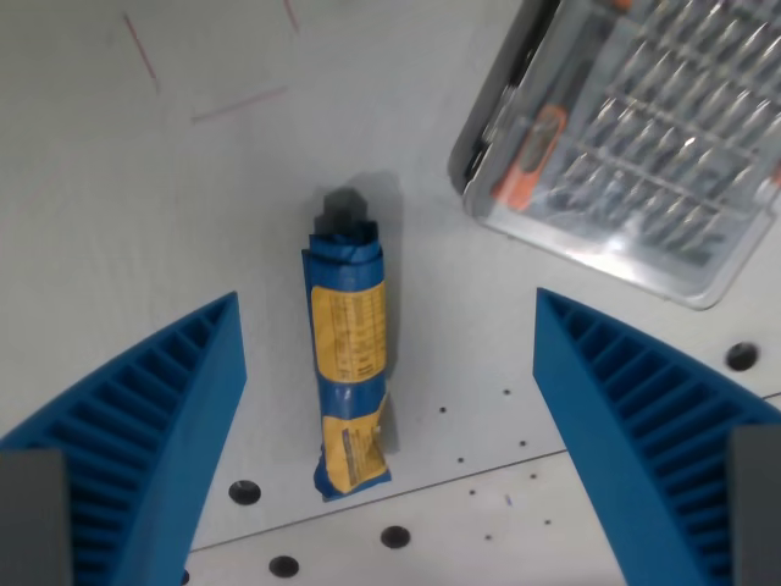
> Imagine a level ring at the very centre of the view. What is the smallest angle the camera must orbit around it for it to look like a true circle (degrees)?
Around 27°
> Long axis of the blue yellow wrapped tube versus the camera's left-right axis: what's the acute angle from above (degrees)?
Around 90°
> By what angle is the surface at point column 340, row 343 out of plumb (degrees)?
Around 71°
